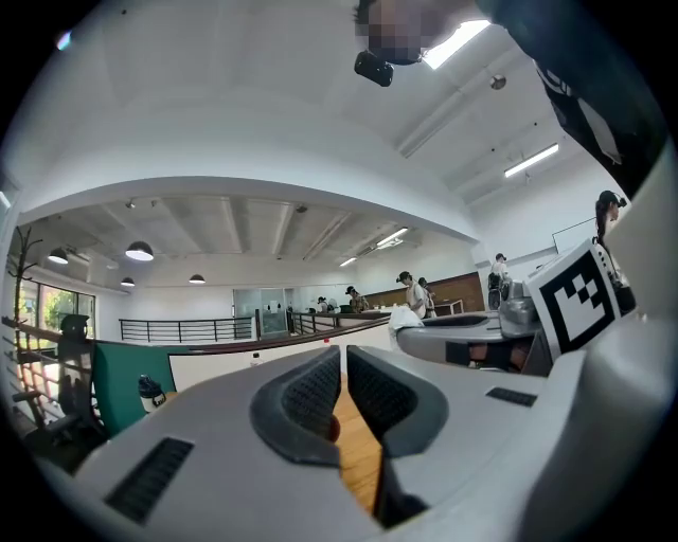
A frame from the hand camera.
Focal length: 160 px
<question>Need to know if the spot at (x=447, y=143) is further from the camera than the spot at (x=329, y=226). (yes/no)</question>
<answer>no</answer>
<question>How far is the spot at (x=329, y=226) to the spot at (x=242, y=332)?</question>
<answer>roughly 5.00 m</answer>
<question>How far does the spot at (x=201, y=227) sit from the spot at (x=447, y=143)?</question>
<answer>roughly 5.95 m</answer>
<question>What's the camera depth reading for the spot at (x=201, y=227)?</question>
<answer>roughly 3.57 m</answer>
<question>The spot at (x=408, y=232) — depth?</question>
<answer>roughly 4.82 m</answer>
